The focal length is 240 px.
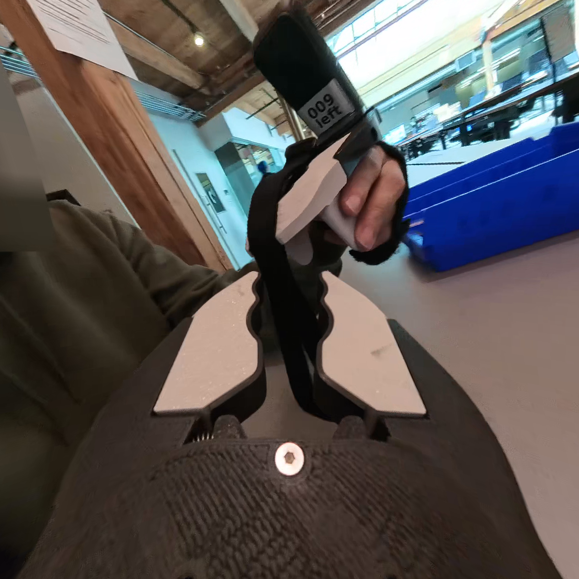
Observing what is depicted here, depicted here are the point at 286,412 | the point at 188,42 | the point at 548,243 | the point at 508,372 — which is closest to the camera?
the point at 508,372

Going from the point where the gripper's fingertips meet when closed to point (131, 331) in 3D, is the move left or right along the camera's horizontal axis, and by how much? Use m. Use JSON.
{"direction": "left", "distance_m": 0.217}

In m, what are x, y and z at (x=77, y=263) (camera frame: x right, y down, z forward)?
(-0.273, -0.034, 0.312)

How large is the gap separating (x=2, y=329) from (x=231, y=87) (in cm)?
575.8

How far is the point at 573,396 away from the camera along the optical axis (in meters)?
0.163

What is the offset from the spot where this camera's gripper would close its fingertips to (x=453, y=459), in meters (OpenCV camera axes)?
(0.036, 0.045, -0.091)

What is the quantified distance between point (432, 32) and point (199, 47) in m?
4.363

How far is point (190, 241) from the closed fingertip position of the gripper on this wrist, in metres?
0.840

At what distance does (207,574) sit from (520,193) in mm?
426

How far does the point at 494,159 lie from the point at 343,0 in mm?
5279

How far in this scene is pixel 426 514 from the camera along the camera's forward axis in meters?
0.043

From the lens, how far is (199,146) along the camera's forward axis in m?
4.804

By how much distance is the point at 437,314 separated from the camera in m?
0.290

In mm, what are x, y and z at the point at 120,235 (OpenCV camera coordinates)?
(-259, -83, 373)

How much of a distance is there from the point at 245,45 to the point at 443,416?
18.953ft

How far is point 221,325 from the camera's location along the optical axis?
89 mm

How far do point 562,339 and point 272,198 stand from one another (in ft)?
0.851

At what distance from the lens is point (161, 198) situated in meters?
0.829

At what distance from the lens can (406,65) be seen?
4.960 m

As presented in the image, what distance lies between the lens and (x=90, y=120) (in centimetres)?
75.4

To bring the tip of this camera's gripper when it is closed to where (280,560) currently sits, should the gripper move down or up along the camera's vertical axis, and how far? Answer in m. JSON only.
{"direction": "down", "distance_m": 0.051}

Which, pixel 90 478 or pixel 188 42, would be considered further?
pixel 188 42

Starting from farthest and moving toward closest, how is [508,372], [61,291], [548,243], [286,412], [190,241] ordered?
[190,241]
[548,243]
[61,291]
[286,412]
[508,372]

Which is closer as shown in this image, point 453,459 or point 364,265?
point 453,459

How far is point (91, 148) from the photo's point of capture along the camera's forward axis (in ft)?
2.607

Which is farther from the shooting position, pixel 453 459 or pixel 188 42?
pixel 188 42

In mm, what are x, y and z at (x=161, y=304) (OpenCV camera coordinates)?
(-198, 23, 375)
